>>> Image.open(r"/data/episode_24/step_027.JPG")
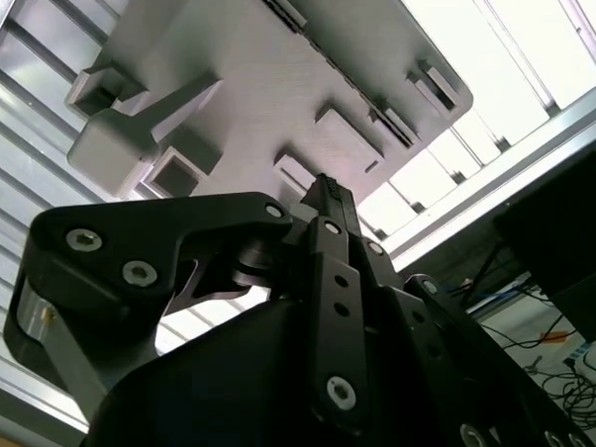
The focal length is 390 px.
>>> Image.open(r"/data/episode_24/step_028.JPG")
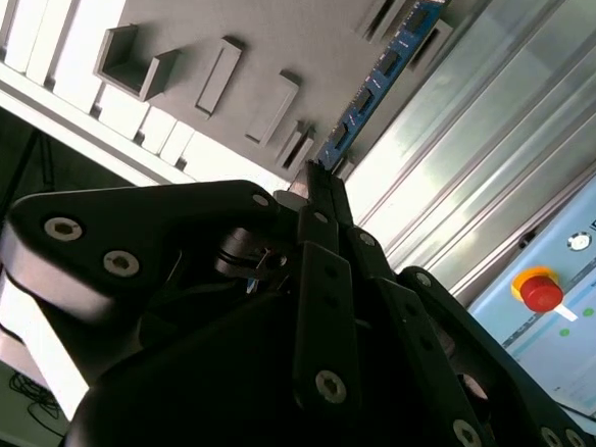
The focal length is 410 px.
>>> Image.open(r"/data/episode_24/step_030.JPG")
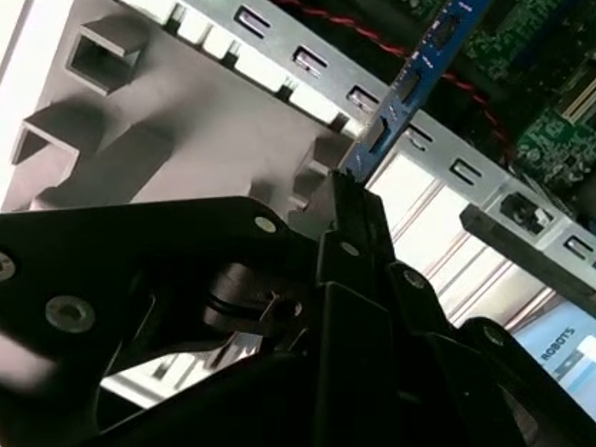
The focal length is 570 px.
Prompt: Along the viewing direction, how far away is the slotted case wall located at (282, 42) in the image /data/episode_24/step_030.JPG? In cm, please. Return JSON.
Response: {"result_cm": 18.5}

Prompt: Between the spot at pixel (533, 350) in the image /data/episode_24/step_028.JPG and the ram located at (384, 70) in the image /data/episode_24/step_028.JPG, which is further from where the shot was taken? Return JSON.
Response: {"result": "spot at pixel (533, 350) in the image /data/episode_24/step_028.JPG"}

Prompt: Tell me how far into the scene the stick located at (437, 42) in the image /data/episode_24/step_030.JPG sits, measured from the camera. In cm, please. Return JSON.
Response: {"result_cm": 15.5}

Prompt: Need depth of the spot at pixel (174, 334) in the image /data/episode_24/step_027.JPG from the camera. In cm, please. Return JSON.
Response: {"result_cm": 42.1}

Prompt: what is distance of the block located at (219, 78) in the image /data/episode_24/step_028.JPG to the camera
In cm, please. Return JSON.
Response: {"result_cm": 28.9}

